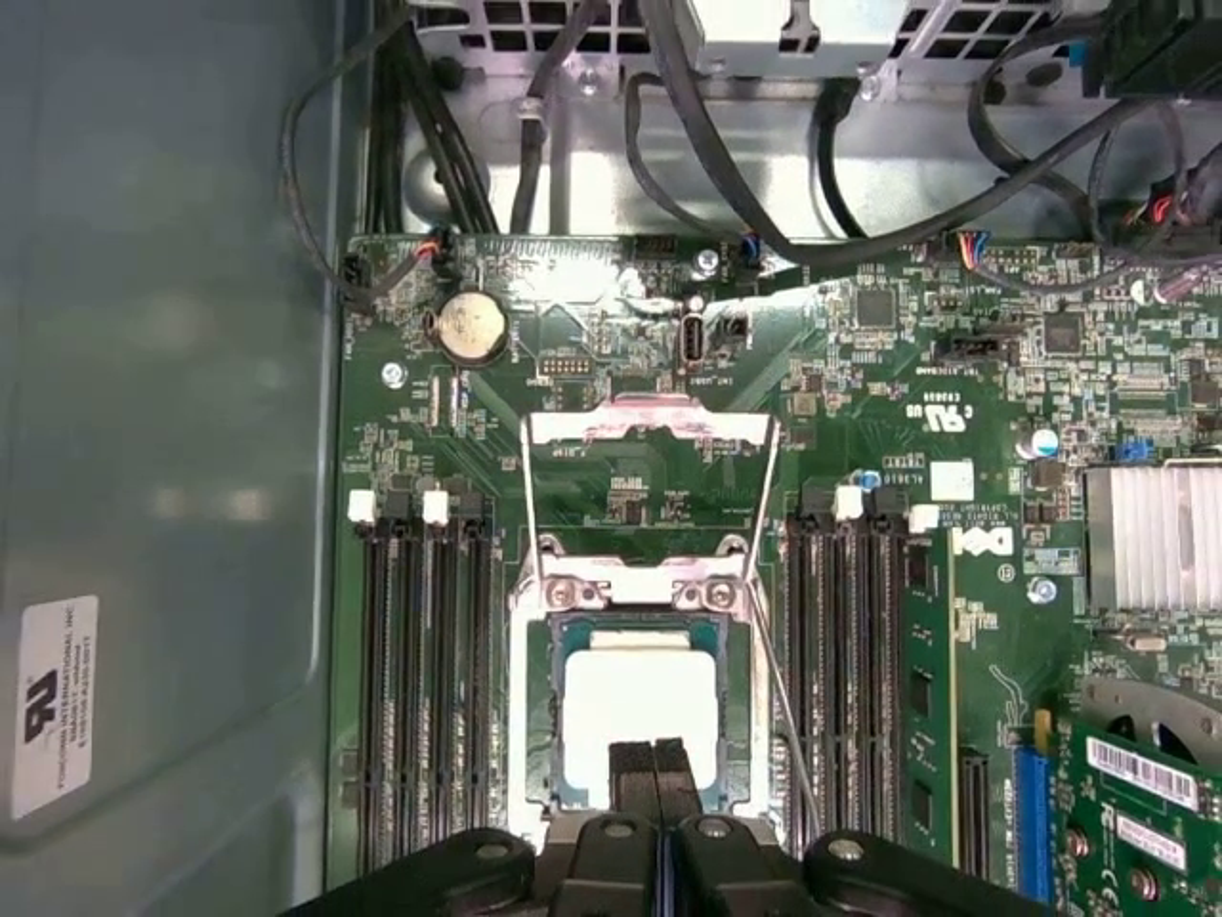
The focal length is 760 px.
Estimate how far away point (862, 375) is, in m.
0.230
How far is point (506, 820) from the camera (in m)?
0.217
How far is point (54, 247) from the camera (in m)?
0.114
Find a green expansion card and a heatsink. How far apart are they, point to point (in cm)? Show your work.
Green expansion card: at (1146, 784), depth ≈ 17.5 cm
Heatsink: at (1150, 537), depth ≈ 21.7 cm
Gap across the image ≈ 6.2 cm
Depth gap = 21.7 − 17.5 = 4.2 cm
Total distance = √(gap across the image² + depth gap²) = √(6.2² + 4.2²) = 7.5 cm
